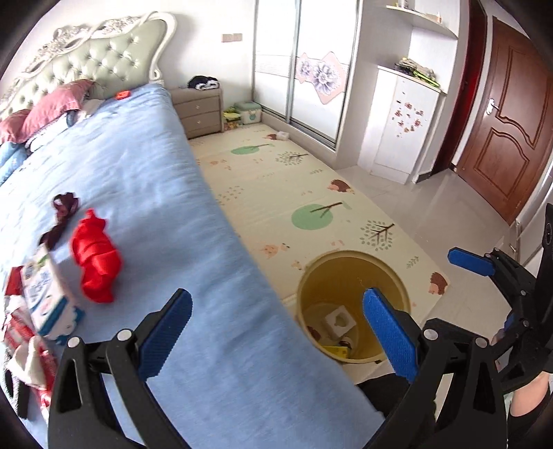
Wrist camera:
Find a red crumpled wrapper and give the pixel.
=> (x=97, y=256)
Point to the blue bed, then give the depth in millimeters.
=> (x=156, y=193), 256 mm
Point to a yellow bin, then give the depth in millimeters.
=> (x=311, y=276), 505 mm
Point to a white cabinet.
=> (x=404, y=124)
